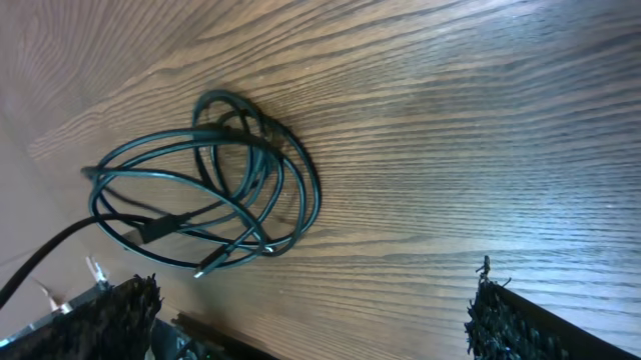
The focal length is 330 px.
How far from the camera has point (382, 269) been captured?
0.775 ft

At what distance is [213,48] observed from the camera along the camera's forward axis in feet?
0.78

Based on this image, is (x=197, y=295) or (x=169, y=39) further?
(x=197, y=295)

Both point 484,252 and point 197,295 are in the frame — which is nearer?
point 484,252

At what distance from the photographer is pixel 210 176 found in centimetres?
31.8

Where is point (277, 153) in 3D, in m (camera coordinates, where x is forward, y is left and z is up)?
(0.242, 0.029, 0.019)

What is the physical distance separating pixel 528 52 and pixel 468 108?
3.3 centimetres

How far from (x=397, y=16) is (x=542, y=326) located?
14.1 cm

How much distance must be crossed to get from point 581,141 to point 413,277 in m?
0.13

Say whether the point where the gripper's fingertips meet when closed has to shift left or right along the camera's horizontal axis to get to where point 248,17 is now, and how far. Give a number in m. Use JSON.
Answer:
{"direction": "left", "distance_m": 0.044}

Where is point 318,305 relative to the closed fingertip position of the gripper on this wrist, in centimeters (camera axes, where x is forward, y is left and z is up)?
(21.0, -0.1, -8.5)

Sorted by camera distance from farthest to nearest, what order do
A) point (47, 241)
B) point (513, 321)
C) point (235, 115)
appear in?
1. point (47, 241)
2. point (235, 115)
3. point (513, 321)

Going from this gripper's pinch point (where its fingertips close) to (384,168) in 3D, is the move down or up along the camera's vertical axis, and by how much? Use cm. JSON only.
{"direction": "up", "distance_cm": 4.1}

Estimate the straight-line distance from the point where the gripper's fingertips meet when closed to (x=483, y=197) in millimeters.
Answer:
117

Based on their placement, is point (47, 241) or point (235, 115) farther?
point (47, 241)

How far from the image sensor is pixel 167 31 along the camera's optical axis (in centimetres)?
26.1

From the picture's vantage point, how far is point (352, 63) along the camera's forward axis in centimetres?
18.0

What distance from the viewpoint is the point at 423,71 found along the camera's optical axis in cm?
16.0

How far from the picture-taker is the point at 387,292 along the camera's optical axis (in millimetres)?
244

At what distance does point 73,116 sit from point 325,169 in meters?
0.45

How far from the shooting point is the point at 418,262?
0.702ft

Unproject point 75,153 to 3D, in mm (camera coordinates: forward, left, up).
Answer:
(540, 406, 42)

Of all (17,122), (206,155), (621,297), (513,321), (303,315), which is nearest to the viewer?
(513,321)

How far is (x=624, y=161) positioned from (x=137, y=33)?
1.138 feet

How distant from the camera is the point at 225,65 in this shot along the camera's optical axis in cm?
24.0

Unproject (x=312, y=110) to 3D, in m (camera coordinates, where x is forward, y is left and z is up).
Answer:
(0.211, 0.003, 0.044)

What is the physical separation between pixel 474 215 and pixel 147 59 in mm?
298
